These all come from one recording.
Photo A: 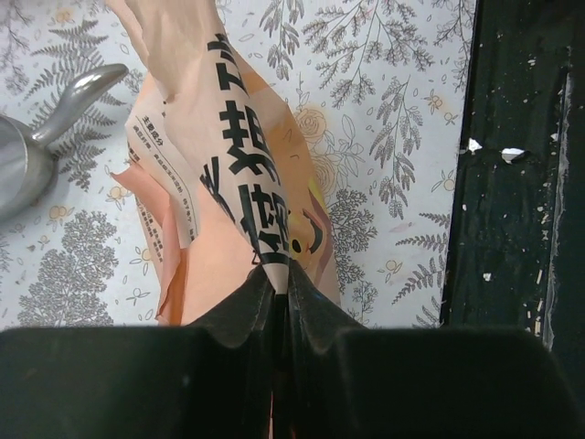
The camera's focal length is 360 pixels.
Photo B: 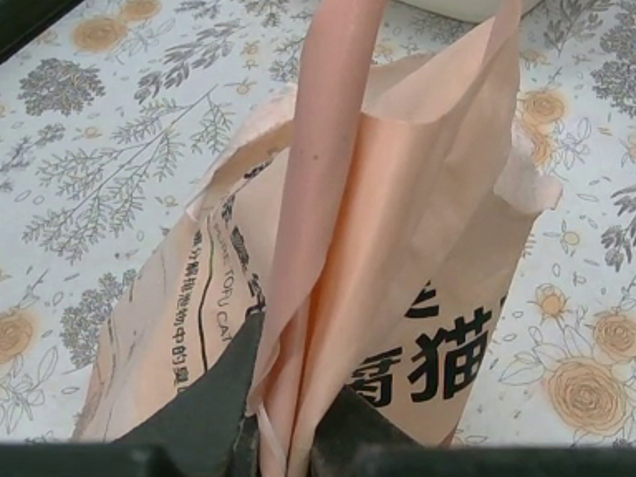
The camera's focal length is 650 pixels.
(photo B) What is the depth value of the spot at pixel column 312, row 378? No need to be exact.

9 cm.

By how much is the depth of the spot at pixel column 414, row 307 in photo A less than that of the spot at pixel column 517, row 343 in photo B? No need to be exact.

9 cm.

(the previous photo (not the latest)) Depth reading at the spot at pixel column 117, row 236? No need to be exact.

30 cm.

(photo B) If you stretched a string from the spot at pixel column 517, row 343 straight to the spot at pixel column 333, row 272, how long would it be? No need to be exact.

29 cm.

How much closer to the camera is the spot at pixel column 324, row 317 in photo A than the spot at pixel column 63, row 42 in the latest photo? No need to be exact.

39 cm.

